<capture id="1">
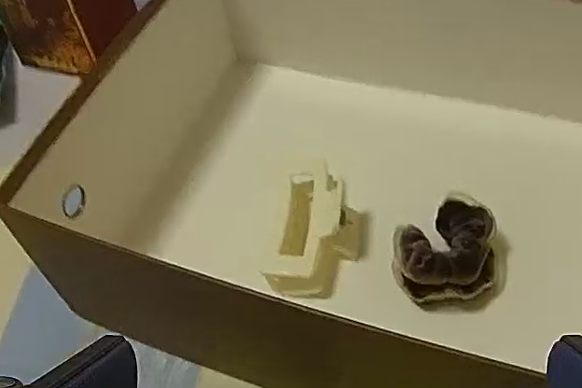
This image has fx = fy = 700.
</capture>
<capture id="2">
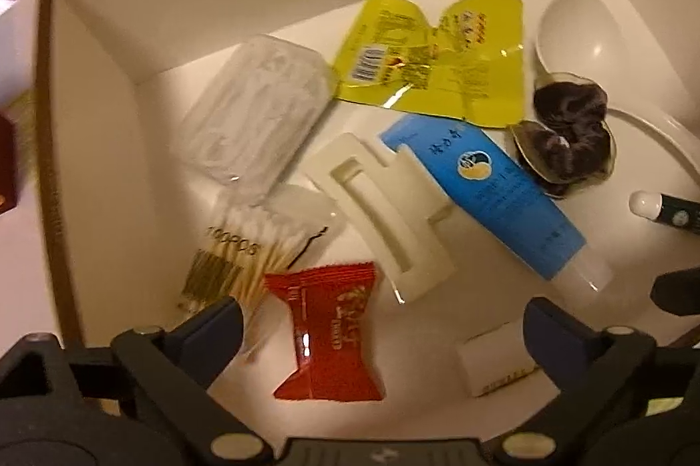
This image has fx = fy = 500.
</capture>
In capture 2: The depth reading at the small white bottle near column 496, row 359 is 8.5 inches.
